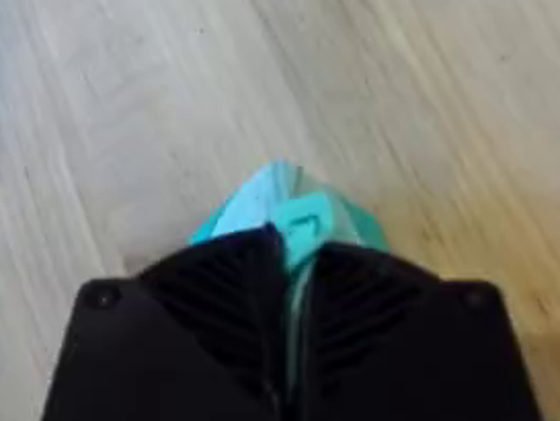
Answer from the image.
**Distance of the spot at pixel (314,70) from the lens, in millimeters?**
316

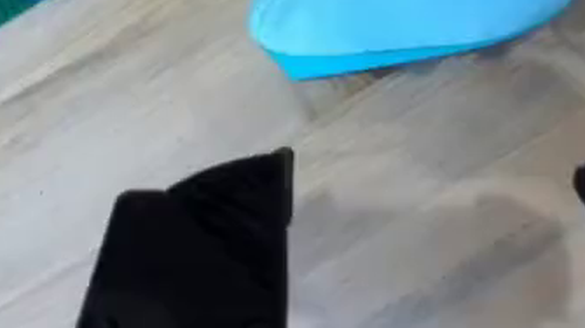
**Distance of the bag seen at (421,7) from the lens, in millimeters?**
391

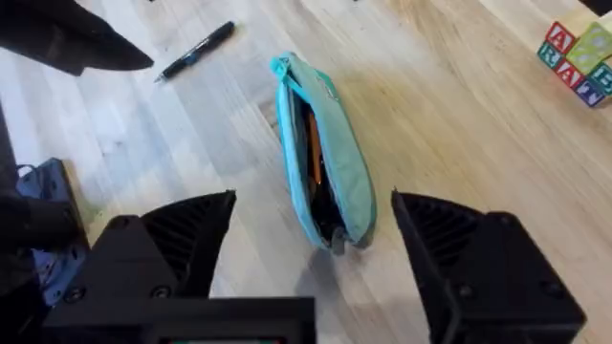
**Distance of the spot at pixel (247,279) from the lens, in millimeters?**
408

